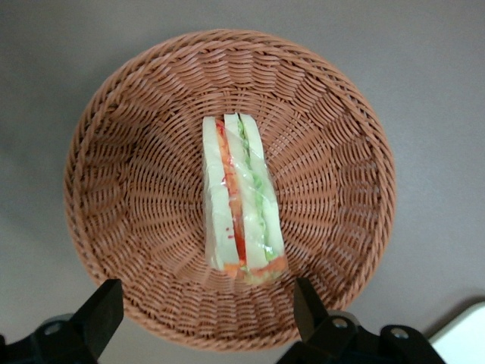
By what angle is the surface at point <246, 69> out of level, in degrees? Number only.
52
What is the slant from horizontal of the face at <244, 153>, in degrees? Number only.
57
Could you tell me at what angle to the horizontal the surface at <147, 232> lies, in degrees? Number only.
12
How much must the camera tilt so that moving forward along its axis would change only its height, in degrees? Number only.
13
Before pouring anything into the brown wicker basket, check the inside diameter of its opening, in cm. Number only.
27
